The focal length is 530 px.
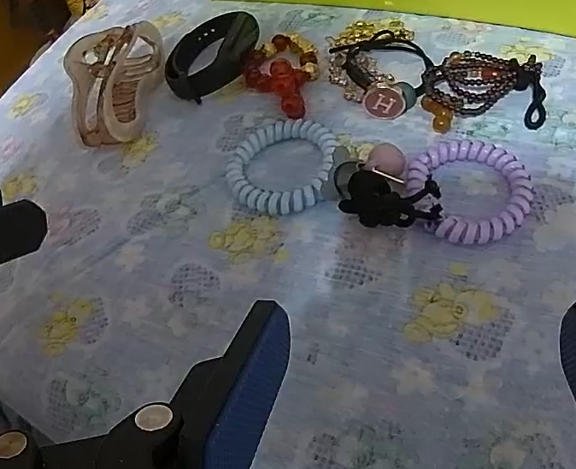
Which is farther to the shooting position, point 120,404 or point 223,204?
point 223,204

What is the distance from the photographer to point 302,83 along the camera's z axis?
27.0cm

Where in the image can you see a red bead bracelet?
(276, 75)

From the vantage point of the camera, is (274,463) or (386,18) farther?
(386,18)

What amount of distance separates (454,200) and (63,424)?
0.610ft

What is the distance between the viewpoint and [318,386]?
178 millimetres

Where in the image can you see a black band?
(210, 54)

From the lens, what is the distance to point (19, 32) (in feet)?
2.87

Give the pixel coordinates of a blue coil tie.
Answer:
(281, 167)

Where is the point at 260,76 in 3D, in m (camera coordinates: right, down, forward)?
(-0.017, -0.084, 0.278)

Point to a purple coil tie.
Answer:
(479,195)

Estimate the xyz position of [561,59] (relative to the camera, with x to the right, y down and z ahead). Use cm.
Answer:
(14.4, -9.3, 24.2)

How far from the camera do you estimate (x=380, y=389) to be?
172 mm

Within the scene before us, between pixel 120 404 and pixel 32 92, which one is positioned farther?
pixel 32 92

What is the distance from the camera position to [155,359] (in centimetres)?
20.0

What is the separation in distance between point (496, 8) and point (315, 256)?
0.18m

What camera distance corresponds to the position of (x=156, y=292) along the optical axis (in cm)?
21.8

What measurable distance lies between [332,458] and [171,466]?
0.10m

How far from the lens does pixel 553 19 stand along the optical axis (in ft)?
0.81

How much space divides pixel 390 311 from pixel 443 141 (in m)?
0.08

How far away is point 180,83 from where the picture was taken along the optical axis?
27.6 cm
